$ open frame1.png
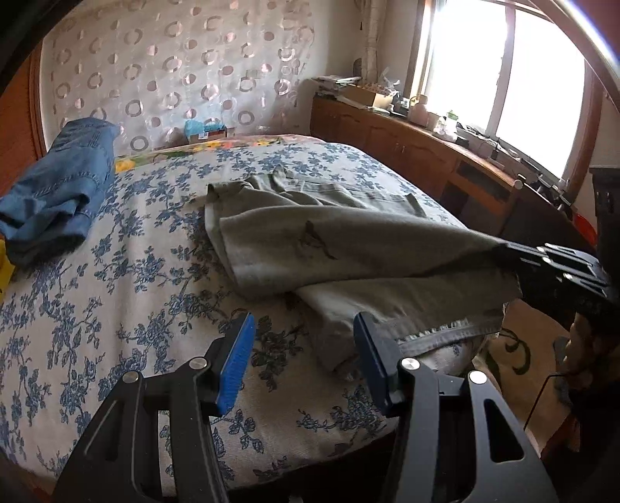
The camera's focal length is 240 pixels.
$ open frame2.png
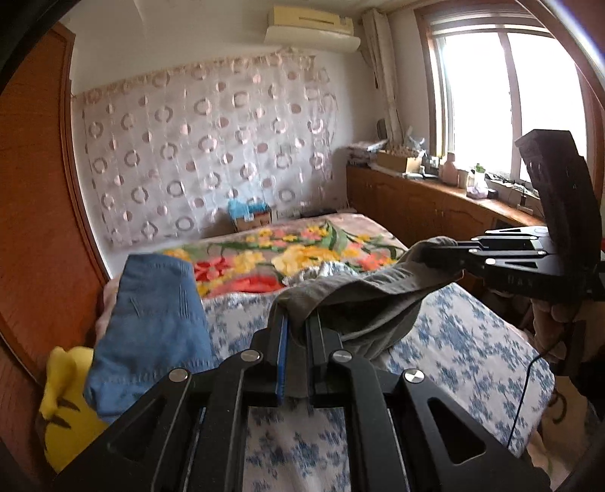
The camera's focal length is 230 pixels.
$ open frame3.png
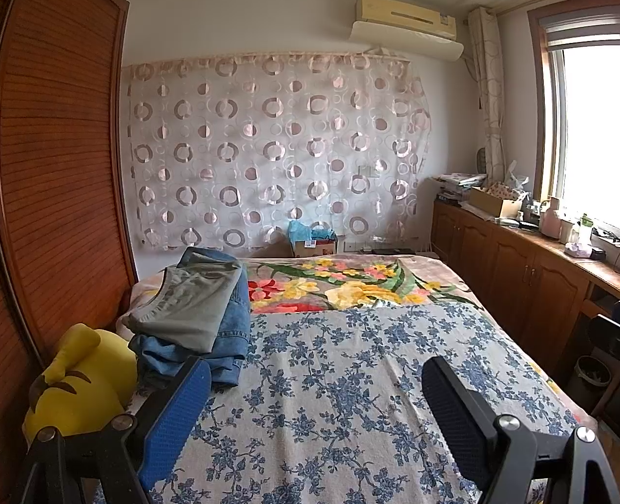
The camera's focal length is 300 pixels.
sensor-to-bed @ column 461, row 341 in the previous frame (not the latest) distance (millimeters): 292
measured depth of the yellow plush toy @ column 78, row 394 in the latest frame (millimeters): 405
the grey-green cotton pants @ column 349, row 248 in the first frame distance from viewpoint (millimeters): 200
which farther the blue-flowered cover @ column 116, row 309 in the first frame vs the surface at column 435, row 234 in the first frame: surface at column 435, row 234 in the first frame
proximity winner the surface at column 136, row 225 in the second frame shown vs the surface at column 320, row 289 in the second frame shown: surface at column 320, row 289 in the second frame shown
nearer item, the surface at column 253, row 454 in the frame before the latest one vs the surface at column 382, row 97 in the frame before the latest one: surface at column 253, row 454 in the frame before the latest one
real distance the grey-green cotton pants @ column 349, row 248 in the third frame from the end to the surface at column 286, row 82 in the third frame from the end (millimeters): 2069
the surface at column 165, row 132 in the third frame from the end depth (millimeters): 1467
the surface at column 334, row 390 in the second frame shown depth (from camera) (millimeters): 63
